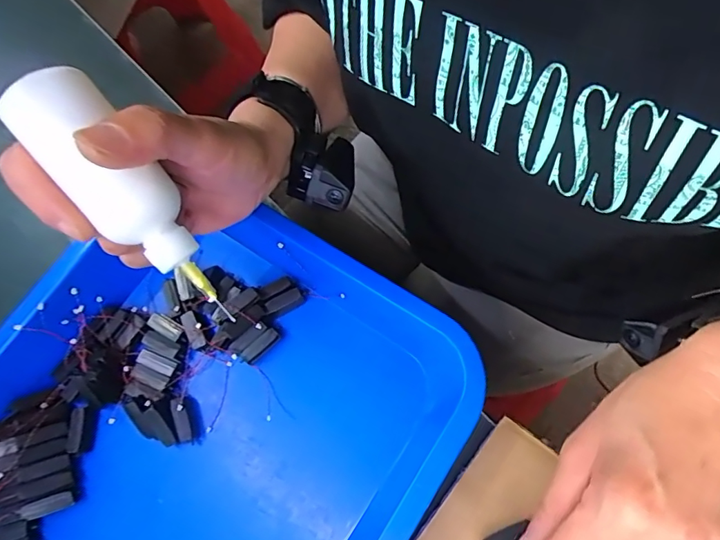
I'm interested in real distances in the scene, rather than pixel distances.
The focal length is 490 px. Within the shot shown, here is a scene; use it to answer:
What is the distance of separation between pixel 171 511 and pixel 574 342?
1.182ft

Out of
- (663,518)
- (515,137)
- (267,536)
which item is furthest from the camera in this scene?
(267,536)

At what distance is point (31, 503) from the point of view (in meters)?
0.304

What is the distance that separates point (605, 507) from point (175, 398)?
24.8 centimetres

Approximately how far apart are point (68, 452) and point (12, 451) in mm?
38

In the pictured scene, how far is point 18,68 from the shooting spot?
0.565 meters

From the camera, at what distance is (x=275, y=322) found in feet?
1.091

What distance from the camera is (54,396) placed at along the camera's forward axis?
33.0cm

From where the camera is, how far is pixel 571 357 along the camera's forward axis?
0.464 metres

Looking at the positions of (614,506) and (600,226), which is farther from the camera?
(600,226)

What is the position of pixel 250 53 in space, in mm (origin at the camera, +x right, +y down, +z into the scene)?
(-264, -529, 1219)

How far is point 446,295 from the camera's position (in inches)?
18.78

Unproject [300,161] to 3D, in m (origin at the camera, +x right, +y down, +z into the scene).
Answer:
(-0.039, -0.072, 0.332)

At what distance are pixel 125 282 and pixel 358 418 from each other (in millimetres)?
188

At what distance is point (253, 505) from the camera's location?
304 millimetres

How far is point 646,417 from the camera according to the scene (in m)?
0.212

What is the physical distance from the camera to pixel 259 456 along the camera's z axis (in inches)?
12.21

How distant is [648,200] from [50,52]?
74.2cm

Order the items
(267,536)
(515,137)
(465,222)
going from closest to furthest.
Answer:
(515,137), (267,536), (465,222)

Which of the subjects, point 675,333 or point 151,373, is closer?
point 675,333

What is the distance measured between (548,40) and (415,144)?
13.4cm

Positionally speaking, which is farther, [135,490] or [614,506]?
[135,490]

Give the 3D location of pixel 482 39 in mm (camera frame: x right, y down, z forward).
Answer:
(60, -112, 235)
